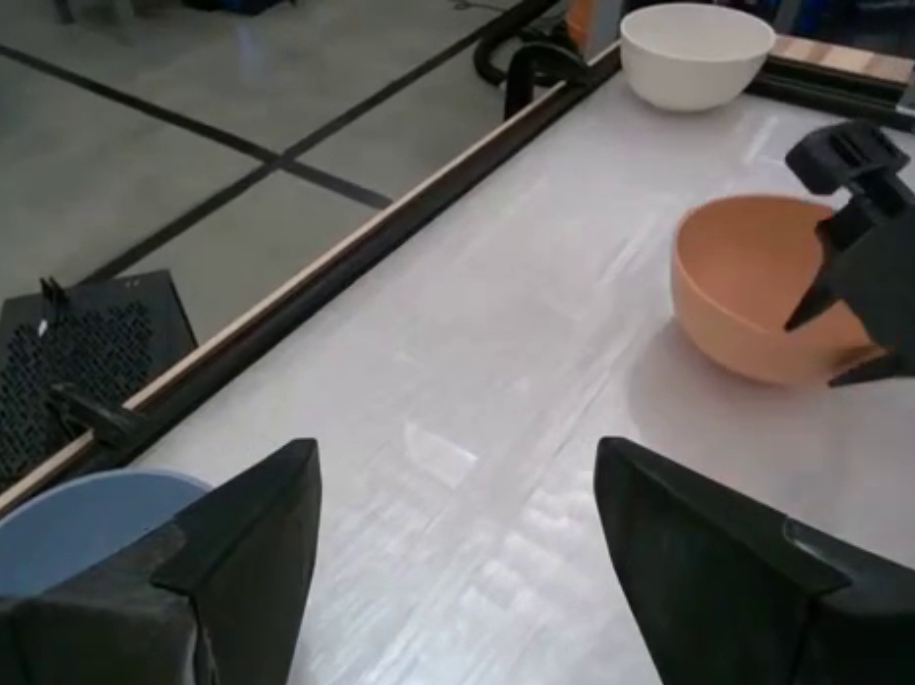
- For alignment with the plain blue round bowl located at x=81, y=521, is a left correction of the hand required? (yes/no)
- Yes
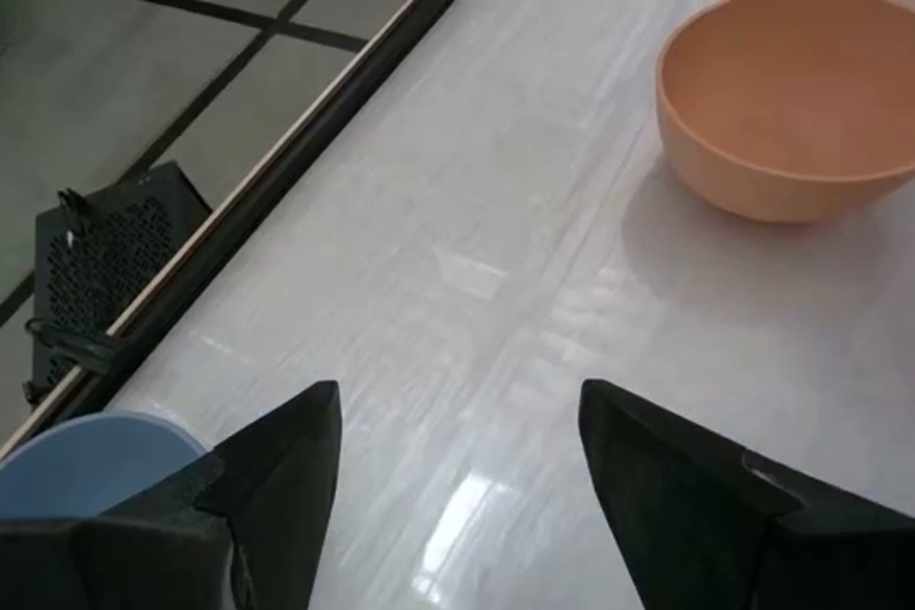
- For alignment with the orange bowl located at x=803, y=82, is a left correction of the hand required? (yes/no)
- No
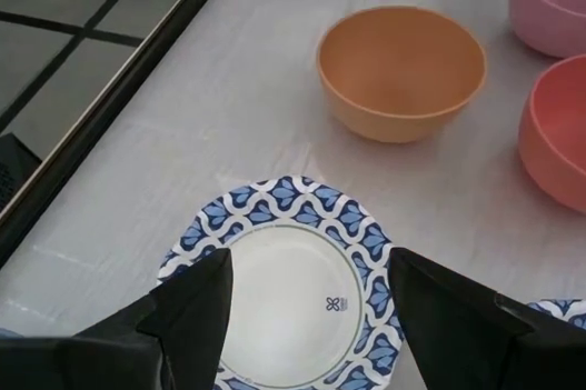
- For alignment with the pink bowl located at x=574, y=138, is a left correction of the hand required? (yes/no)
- No
